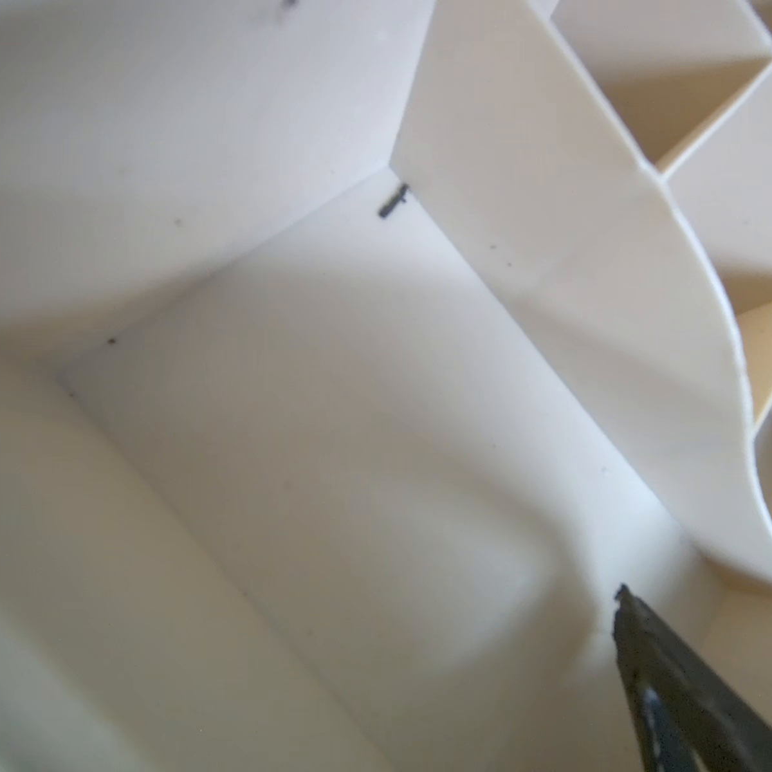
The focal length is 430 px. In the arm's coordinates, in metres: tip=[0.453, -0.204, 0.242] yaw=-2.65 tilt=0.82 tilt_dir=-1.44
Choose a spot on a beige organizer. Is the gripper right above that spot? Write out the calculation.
Beige organizer: at (262, 484)
Where the gripper would land: (449, 623)
Error right in the image ≈ -0.041 m
Error up in the image ≈ 0.028 m
Image right, in the arm's axes = (cos(yaw), sin(yaw)) = (cos(-2.65), sin(-2.65)) = (-0.882, -0.472)
Image up, in the arm's axes = (-sin(yaw), cos(yaw)) = (0.472, -0.882)
Move = error right × image right + error up × image up = -0.041 × (-0.882, -0.472) + 0.028 × (0.472, -0.882) = (0.049, -0.005) m
New position = tip + move = (0.453, -0.204) + (0.049, -0.005) = (0.502, -0.209) m
Length of the move = √(0.049² + (-0.005)²) = 0.049 m
Lined up (within 0.02 m)? 0.049 ≥ 0.02, so no
